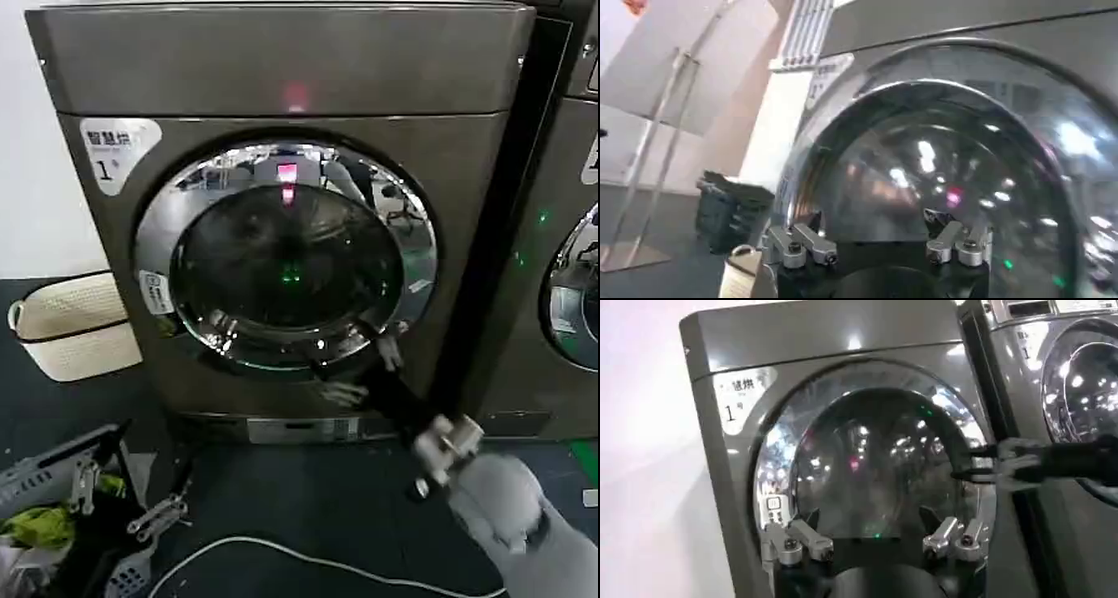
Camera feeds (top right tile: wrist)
- please estimate depth for the point at column 831, row 80
I need it in inches.
= 19
- Where along the depth axis is the point at column 837, row 65, counting from the camera? I need it in inches.
= 19
- camera to the point at column 819, row 70 distance pls
I need it in inches.
= 20
- how far apart the point at column 831, row 80 and the point at column 837, row 65
I need it in inches.
= 1
